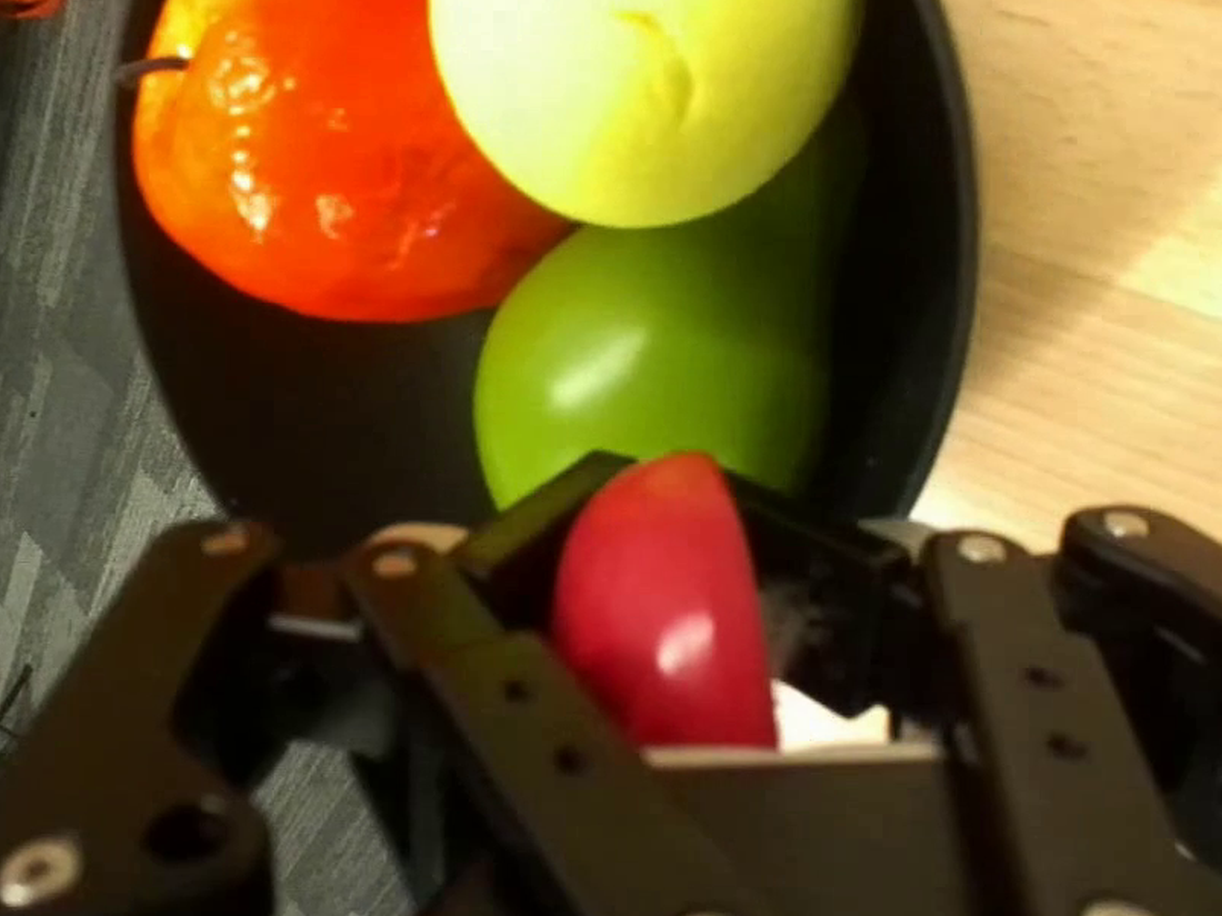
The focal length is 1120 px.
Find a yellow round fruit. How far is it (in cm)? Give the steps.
Position in the image: (641, 32)
Endpoints: (440, 69), (846, 69)
Apparent size = 846 − 440 = 406 px
Actual size ≈ 5.3 cm
Distance = focal length × actual size / apparent size = 1120 × 5.3 / 406 = 14.6 cm
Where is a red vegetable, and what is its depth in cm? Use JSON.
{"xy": [655, 607], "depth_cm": 11.7}
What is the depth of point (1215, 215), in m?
0.18
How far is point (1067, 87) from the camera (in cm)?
18.3
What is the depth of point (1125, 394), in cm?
19.2
